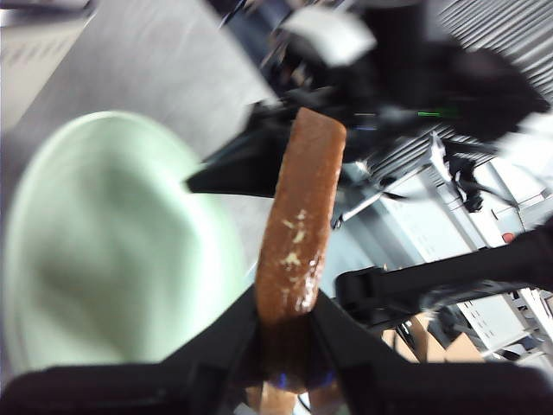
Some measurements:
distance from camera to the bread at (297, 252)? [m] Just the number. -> 0.094
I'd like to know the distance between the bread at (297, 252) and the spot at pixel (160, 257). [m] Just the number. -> 0.223
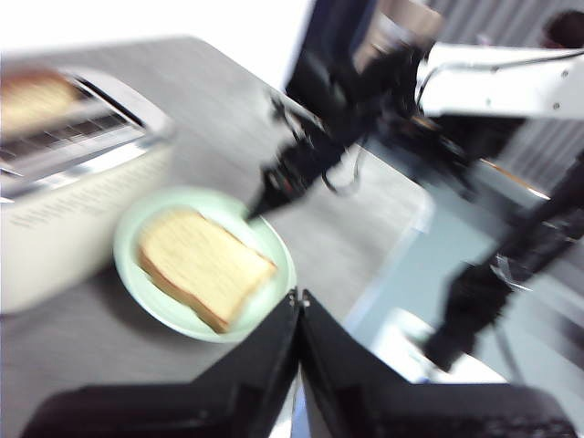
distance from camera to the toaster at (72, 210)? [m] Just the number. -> 0.403
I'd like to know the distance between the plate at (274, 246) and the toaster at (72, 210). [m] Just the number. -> 0.264
